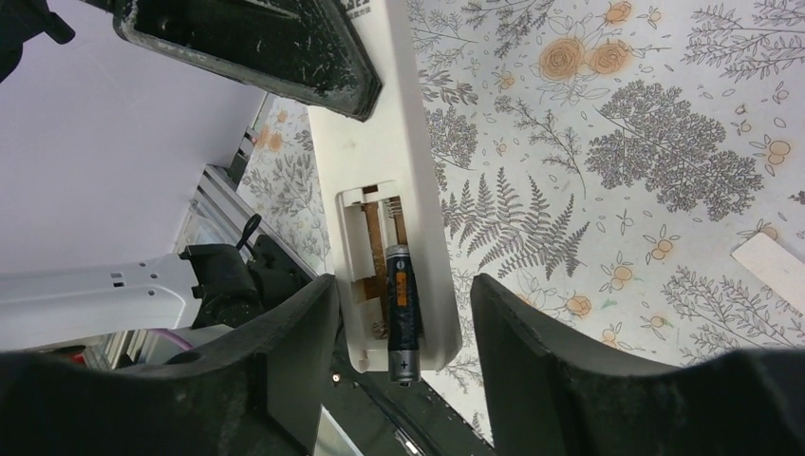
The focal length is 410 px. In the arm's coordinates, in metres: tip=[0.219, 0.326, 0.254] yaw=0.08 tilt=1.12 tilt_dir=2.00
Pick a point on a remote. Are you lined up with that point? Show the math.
Remote: pixel (419, 142)
Spot straight below the gripper: (404, 283)
Error right in the image ≈ 0.020 m
Error up in the image ≈ 0.044 m
Image right, in the arm's axes = (cos(yaw), sin(yaw)) = (cos(0.08), sin(0.08)) = (0.997, 0.080)
Image up, in the arm's axes = (-sin(yaw), cos(yaw)) = (-0.080, 0.997)
Move = error right × image right + error up × image up = 0.020 × (0.997, 0.080) + 0.044 × (-0.080, 0.997) = (0.016, 0.045) m
New position = tip + move = (0.219, 0.326) + (0.016, 0.045) = (0.235, 0.371) m
Length of the move = √(0.016² + 0.045²) = 0.048 m
Lined up (within 0.02 m)? 0.048 ≥ 0.02, so no
